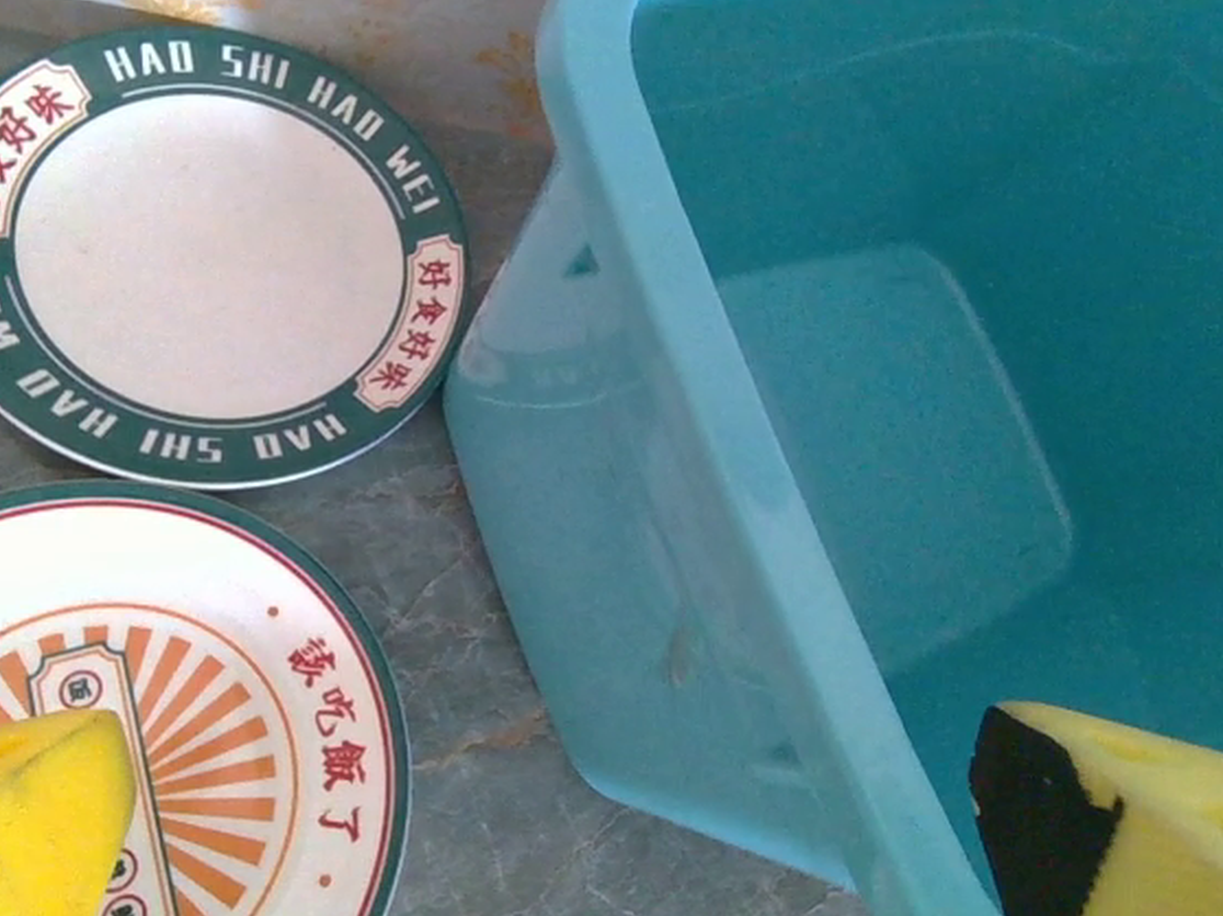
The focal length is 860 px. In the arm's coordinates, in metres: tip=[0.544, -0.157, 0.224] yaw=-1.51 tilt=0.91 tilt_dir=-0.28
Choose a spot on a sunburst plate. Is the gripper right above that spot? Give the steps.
Sunburst plate: at (174, 669)
Going straight down, the gripper lands at: (301, 769)
Error right in the image ≈ -0.041 m
Error up in the image ≈ 0.029 m
Image right, in the arm's axes = (cos(yaw), sin(yaw)) = (cos(-1.51), sin(-1.51)) = (0.061, -0.998)
Image up, in the arm's axes = (-sin(yaw), cos(yaw)) = (0.998, 0.061)
Move = error right × image right + error up × image up = -0.041 × (0.061, -0.998) + 0.029 × (0.998, 0.061) = (0.026, 0.043) m
Goal = tip + move = (0.544, -0.157) + (0.026, 0.043) = (0.570, -0.114) m
Length of the move = √(0.026² + 0.043²) = 0.050 m
Lined up (within 0.02 m)? 0.050 ≥ 0.02, so no
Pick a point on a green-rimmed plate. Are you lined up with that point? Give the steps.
Green-rimmed plate: at (196, 255)
Going straight down, the gripper lands at: (301, 769)
Error right in the image ≈ -0.055 m
Error up in the image ≈ 0.174 m
Image right, in the arm's axes = (cos(yaw), sin(yaw)) = (cos(-1.51), sin(-1.51)) = (0.061, -0.998)
Image up, in the arm's axes = (-sin(yaw), cos(yaw)) = (0.998, 0.061)
Move = error right × image right + error up × image up = -0.055 × (0.061, -0.998) + 0.174 × (0.998, 0.061) = (0.170, 0.066) m
Goal = tip + move = (0.544, -0.157) + (0.170, 0.066) = (0.714, -0.091) m
Length of the move = √(0.170² + 0.066²) = 0.182 m
Lined up (within 0.02 m)? 0.182 ≥ 0.02, so no
